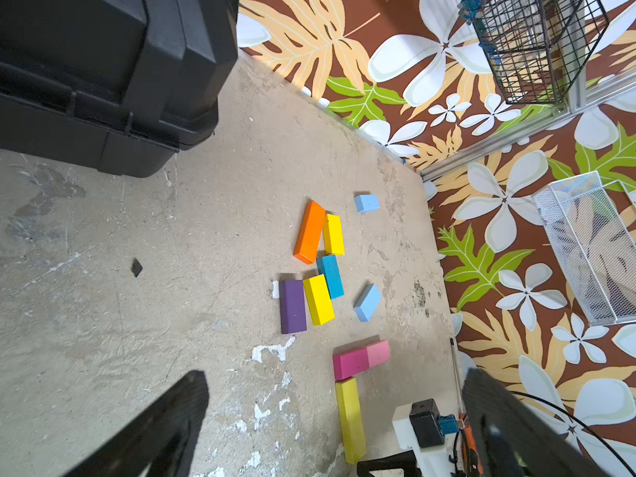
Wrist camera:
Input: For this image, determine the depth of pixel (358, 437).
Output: 0.355 metres
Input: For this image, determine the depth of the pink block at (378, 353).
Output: 0.423 metres
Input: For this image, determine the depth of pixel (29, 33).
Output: 0.134 metres
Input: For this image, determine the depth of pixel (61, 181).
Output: 0.233 metres
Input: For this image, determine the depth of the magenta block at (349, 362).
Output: 0.377 metres
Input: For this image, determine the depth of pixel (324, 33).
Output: 0.426 metres
